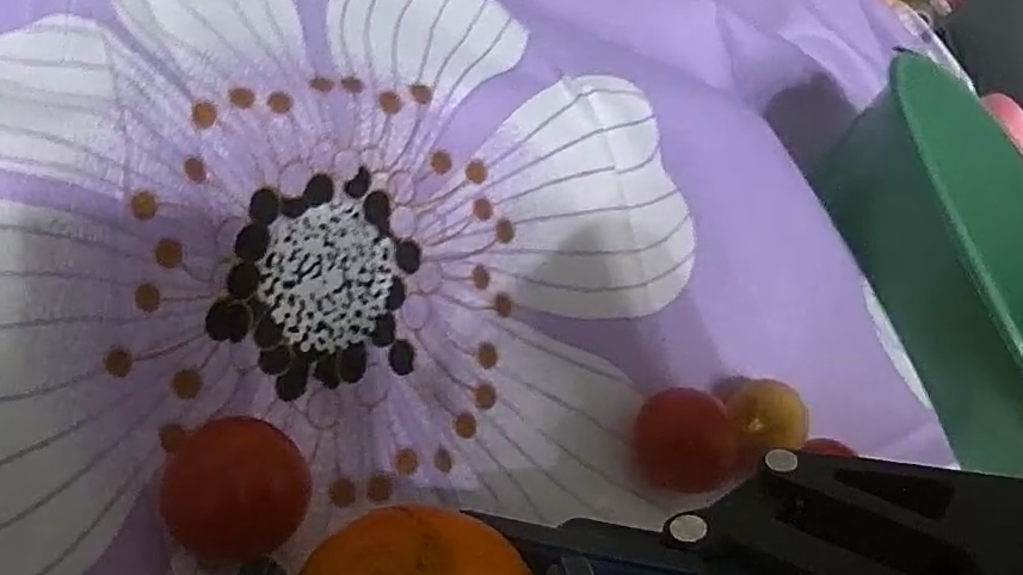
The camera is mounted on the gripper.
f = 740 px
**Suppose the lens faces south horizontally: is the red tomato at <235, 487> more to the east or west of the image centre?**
East.

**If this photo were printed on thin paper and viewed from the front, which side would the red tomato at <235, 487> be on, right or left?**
Left.

